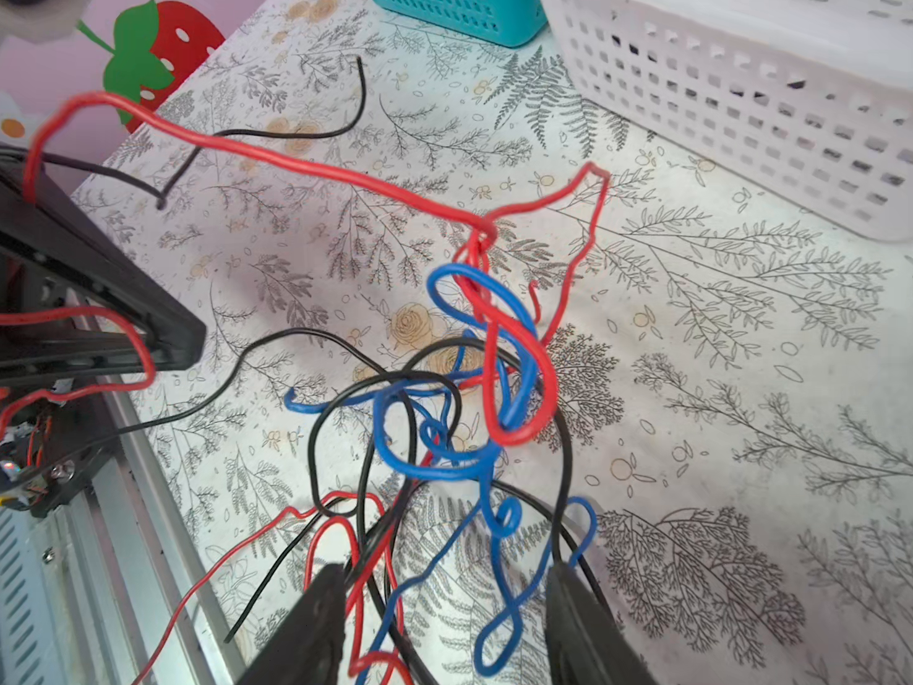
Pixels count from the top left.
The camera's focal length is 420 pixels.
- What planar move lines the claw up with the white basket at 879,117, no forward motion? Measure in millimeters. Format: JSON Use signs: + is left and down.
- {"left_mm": -146, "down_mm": -90}
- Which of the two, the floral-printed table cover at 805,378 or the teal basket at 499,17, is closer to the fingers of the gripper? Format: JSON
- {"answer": "floral-printed table cover"}
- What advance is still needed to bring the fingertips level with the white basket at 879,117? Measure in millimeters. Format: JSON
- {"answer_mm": 93}
